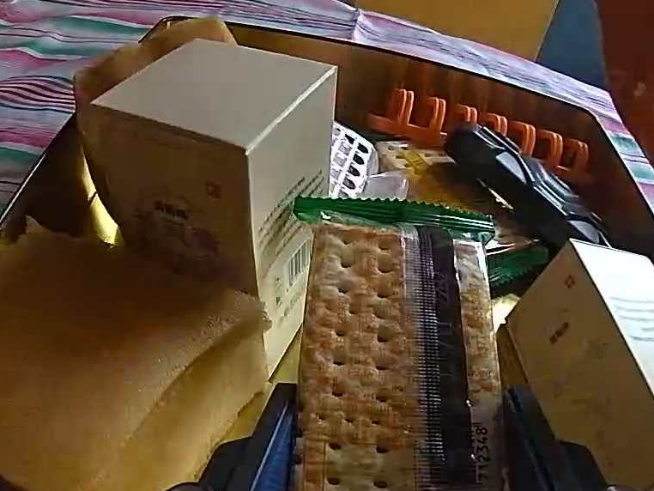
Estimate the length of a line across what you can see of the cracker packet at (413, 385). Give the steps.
True size ≈ 4.4 cm
Edge pixels: (299, 383), (500, 387)
Size in the image = √((500 - 299)² + (387 - 383)²) = 201 px
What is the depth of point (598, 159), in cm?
29.7
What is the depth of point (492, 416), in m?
0.110
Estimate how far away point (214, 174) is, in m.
0.124
